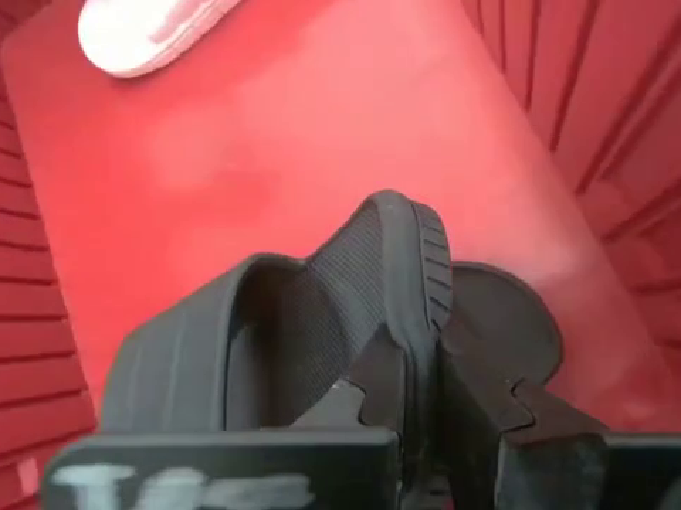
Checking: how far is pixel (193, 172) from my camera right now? 378 millimeters
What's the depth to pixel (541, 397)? 66 millimeters
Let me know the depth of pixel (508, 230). 287 millimeters
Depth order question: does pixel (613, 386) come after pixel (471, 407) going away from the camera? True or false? true
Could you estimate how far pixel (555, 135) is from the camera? 258 millimeters
